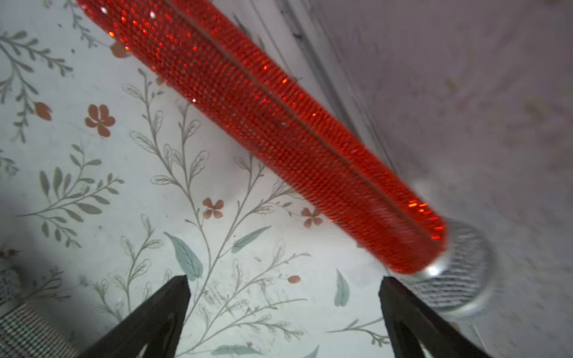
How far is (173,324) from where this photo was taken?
85 millimetres

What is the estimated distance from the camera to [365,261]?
134 millimetres

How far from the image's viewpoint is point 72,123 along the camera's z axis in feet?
0.378

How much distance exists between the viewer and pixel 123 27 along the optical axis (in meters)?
0.088

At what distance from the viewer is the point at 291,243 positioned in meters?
0.130

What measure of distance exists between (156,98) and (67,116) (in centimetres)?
5.2

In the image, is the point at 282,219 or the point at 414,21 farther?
the point at 282,219

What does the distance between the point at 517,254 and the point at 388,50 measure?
12.4 centimetres

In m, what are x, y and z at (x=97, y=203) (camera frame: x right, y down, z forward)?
(-0.114, 0.016, 0.123)

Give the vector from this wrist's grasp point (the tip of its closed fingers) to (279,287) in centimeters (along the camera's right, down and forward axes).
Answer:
(-0.4, 2.0, 4.0)

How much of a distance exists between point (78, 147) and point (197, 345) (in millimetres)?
141

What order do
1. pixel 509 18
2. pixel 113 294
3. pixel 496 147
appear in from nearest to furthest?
pixel 509 18, pixel 496 147, pixel 113 294

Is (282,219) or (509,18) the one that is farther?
(282,219)

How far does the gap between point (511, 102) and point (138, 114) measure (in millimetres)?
172

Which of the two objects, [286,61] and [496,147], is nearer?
[496,147]

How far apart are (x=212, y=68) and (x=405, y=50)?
9.6cm

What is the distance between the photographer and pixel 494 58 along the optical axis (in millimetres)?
70

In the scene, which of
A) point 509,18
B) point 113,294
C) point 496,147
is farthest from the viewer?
point 113,294

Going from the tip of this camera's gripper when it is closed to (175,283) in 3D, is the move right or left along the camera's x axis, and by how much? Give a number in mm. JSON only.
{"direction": "left", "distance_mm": 48}

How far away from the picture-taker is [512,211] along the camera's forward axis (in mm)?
95

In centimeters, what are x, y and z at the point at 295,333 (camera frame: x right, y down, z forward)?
(0.8, 10.3, 14.1)

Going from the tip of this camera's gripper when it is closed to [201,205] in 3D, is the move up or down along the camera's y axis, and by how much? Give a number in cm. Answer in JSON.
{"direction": "up", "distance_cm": 3.3}

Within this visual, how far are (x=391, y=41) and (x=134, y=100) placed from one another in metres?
0.146

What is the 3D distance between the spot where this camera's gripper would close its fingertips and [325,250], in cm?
4.5

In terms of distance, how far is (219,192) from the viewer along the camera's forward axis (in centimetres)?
12.4

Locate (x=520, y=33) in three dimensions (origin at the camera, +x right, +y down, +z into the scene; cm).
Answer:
(7.2, -4.0, 6.1)

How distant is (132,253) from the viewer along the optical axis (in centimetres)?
12.8
